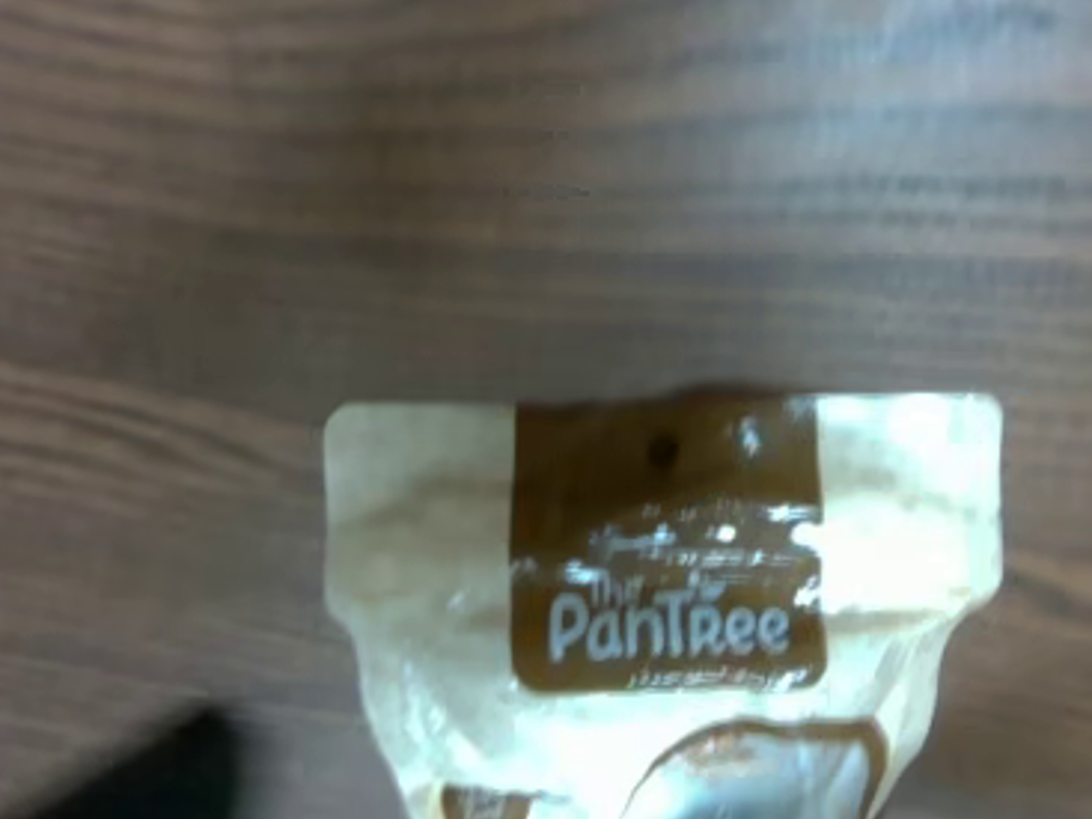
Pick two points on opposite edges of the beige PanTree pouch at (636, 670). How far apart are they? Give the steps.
Actual size: about 13.9 cm
Edge pixels: (362, 674), (939, 667)
Size in pixels = sqrt((939 - 362)^2 + (674 - 667)^2) = 577 px
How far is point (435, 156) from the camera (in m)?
0.206
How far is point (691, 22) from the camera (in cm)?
19.9
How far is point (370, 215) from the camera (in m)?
0.210
